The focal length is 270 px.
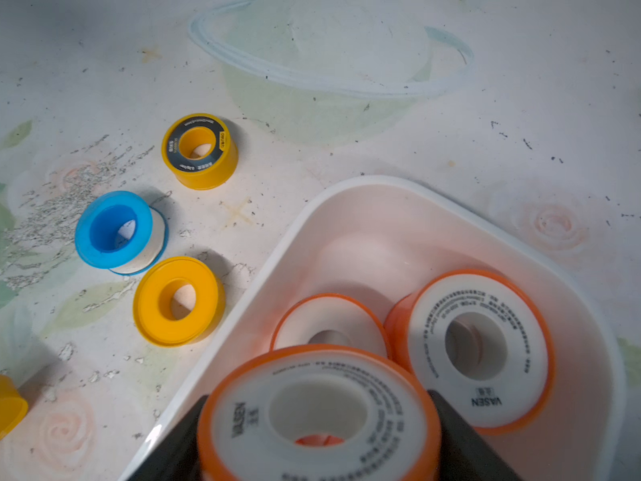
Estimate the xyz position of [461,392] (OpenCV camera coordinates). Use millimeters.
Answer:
(67, 68, 130)

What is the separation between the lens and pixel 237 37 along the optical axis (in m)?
0.272

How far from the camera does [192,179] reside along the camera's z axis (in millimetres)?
208

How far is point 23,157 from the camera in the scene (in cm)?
23.1

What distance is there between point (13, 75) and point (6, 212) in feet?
0.464

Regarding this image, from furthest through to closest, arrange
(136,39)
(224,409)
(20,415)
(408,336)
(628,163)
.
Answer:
(136,39) > (628,163) > (20,415) > (408,336) > (224,409)

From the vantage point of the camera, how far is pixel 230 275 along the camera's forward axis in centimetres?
20.1

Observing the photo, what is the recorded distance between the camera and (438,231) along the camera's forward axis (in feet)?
0.544

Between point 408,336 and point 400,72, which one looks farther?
point 400,72

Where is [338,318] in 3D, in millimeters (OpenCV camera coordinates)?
(11, 44, 164)

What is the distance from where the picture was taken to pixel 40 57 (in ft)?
0.872

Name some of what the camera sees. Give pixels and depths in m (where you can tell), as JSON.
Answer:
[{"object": "orange-rimmed spool", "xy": [320, 416]}, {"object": "storage box", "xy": [382, 181], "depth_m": 0.152}]

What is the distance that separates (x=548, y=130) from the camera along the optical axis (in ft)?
0.791

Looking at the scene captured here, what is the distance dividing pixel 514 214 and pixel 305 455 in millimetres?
230

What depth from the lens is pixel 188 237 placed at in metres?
0.209

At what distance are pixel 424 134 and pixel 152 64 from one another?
26.6cm

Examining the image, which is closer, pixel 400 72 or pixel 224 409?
pixel 224 409

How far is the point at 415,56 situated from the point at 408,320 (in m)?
0.241
